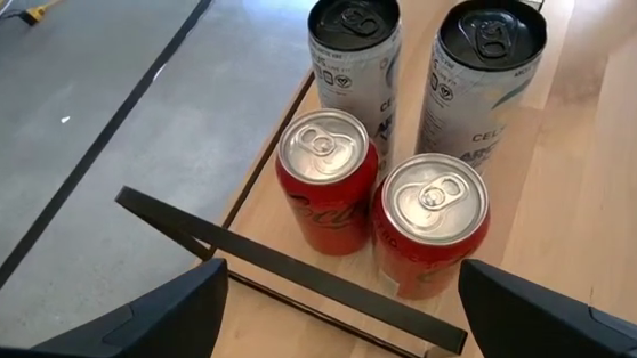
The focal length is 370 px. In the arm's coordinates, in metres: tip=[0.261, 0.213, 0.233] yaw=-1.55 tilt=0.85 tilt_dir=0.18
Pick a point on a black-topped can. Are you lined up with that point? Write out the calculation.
Black-topped can: pixel (354, 26)
Where the gripper would land if lowered straight down: (356, 317)
Gap right in the image ≈ 0.009 m
Gap up in the image ≈ 0.161 m
Image right, in the arm's axes = (cos(yaw), sin(yaw)) = (cos(-1.55), sin(-1.55)) = (0.021, -1.000)
Image up, in the arm's axes = (-sin(yaw), cos(yaw)) = (1.000, 0.021)
Move = gap right * image right + gap up * image up = 0.009 * (0.021, -1.000) + 0.161 * (1.000, 0.021) = (0.161, -0.006) m
New position = tip + move = (0.261, 0.213) + (0.161, -0.006) = (0.422, 0.207) m
Length of the move = sqrt(0.161^2 + (-0.006)^2) = 0.161 m
Lined up (within 0.02 m)? 0.161 >= 0.02, so no
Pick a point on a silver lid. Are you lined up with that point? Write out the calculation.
Silver lid: pixel (323, 144)
Where the gripper would land if lowered straight down: (356, 317)
Gap right in the image ≈ -0.015 m
Gap up in the image ≈ 0.104 m
Image right, in the arm's axes = (cos(yaw), sin(yaw)) = (cos(-1.55), sin(-1.55)) = (0.021, -1.000)
Image up, in the arm's axes = (-sin(yaw), cos(yaw)) = (1.000, 0.021)
Move = gap right * image right + gap up * image up = -0.015 * (0.021, -1.000) + 0.104 * (1.000, 0.021) = (0.104, 0.017) m
New position = tip + move = (0.261, 0.213) + (0.104, 0.017) = (0.365, 0.230) m
Length of the move = sqrt(0.104^2 + 0.017^2) = 0.105 m
Lined up (within 0.02 m)? 0.105 >= 0.02, so no
